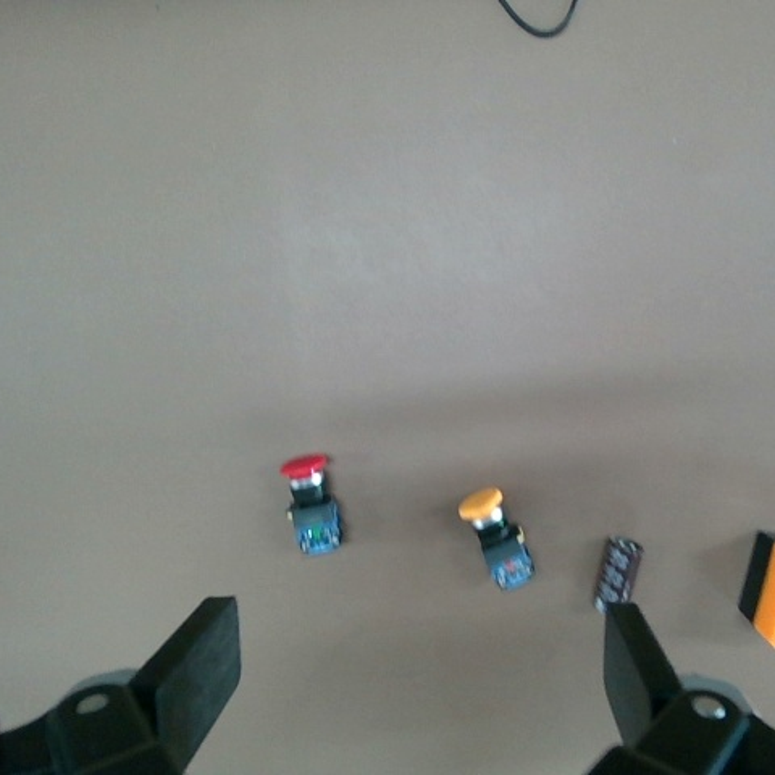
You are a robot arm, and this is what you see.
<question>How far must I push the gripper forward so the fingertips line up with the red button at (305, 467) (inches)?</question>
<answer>approximately 13 inches</answer>
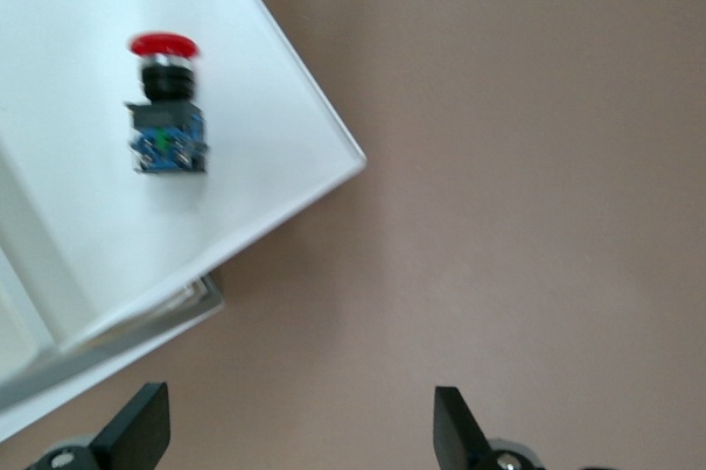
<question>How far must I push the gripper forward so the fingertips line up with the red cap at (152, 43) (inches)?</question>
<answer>approximately 4 inches</answer>
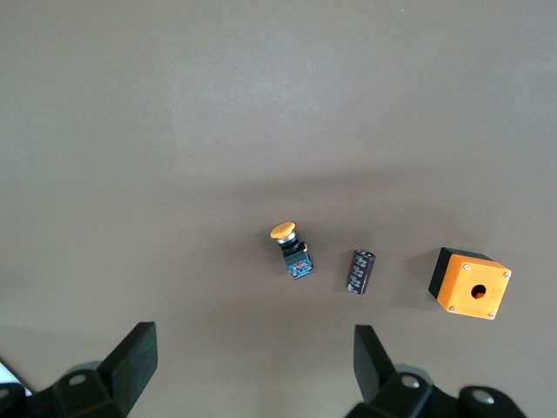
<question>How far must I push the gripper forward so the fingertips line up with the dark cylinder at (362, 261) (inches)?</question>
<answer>approximately 13 inches</answer>
